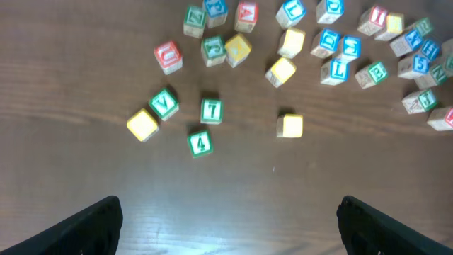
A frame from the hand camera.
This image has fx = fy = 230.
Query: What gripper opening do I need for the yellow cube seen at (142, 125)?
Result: 35 millimetres
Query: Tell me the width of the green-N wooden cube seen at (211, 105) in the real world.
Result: 30 millimetres
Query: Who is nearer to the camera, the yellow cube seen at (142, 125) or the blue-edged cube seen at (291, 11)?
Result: the yellow cube
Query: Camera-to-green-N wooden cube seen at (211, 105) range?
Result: 330 millimetres
